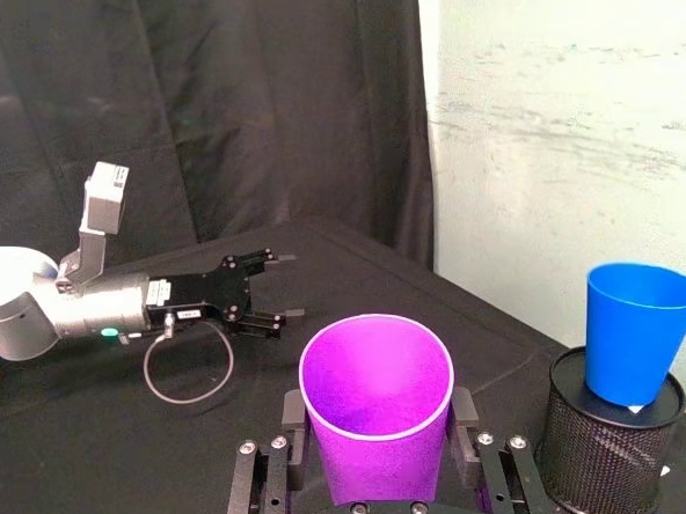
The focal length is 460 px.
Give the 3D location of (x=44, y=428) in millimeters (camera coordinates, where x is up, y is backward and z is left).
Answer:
(-174, -456, 301)

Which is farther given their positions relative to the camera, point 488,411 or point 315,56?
point 315,56

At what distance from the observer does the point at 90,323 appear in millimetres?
416

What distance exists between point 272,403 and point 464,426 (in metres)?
0.352

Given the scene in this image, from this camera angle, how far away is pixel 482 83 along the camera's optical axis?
0.859 metres

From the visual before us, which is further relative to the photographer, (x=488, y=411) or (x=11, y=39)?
(x=11, y=39)

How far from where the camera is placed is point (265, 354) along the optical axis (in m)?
0.541

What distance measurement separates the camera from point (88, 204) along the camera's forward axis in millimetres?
336

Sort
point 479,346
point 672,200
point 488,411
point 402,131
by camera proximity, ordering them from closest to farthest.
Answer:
point 488,411 → point 479,346 → point 672,200 → point 402,131

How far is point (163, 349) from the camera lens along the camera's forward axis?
563 millimetres

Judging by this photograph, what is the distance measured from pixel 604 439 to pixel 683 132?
1.574 ft

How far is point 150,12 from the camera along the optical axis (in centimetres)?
71.0

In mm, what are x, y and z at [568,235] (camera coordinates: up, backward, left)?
(37, -778, -387)

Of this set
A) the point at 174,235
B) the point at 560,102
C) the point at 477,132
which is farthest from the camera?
the point at 477,132

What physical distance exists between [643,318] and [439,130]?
0.808 meters

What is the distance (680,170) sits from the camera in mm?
594

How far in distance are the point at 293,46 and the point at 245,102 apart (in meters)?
0.134

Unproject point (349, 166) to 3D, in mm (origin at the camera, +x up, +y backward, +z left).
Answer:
(192, -963, -14)

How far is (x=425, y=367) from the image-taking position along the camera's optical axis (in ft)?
0.541

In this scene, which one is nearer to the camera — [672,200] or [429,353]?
[429,353]

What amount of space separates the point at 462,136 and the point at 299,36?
38.0 centimetres

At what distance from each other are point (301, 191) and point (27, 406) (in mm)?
597

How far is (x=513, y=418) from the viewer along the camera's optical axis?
1.383 feet
